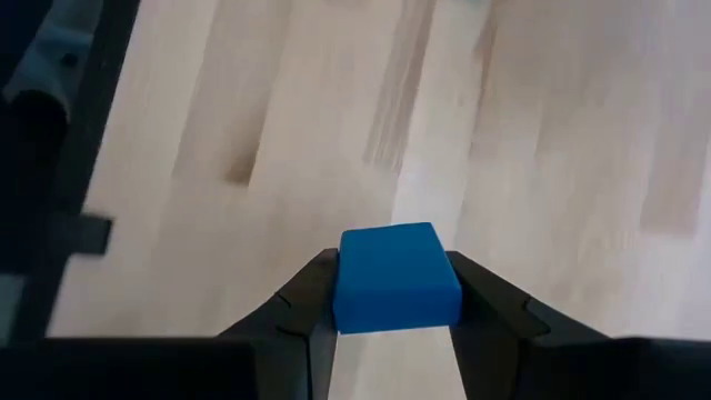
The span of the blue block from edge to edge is 2.8 centimeters.
